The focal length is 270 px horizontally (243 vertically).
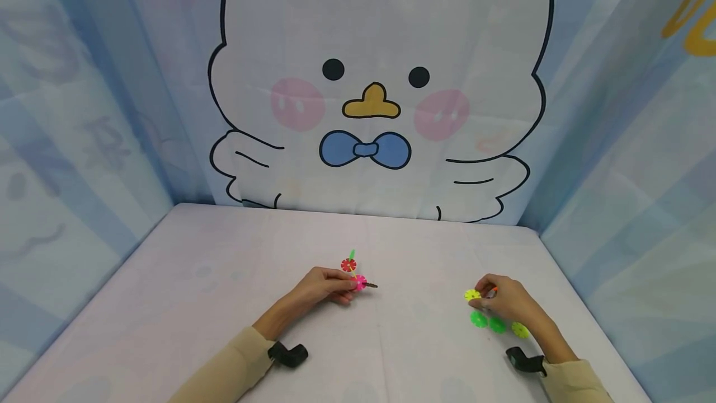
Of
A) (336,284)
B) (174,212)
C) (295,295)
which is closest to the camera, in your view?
(295,295)

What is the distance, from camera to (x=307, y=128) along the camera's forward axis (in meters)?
0.594

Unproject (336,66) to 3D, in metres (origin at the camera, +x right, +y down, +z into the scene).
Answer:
(-0.037, -0.286, 0.512)

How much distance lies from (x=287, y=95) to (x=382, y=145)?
242mm

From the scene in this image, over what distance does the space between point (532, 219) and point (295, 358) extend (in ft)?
2.320

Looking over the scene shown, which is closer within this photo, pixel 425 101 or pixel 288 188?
pixel 425 101

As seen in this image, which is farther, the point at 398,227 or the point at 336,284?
the point at 398,227

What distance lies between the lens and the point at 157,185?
64.3 cm

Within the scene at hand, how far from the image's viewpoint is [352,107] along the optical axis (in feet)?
1.873

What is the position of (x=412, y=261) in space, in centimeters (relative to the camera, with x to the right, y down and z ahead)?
(13.5, 15.2, 64.8)

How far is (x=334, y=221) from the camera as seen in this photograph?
0.735 m

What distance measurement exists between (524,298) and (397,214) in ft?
1.207

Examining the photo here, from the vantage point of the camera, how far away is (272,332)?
44.2 cm

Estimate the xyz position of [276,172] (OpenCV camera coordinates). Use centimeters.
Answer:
(-20.3, -8.7, 69.3)

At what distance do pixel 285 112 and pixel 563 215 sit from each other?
0.692 metres

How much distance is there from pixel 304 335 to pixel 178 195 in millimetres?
547

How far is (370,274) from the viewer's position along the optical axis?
61.1cm

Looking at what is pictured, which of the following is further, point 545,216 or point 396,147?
point 545,216

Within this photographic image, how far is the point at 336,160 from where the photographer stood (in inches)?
25.93

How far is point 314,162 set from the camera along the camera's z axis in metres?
0.666

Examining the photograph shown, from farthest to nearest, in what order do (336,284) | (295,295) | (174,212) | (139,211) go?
1. (174,212)
2. (139,211)
3. (336,284)
4. (295,295)

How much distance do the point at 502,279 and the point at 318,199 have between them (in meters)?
0.483

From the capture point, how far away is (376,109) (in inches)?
23.05
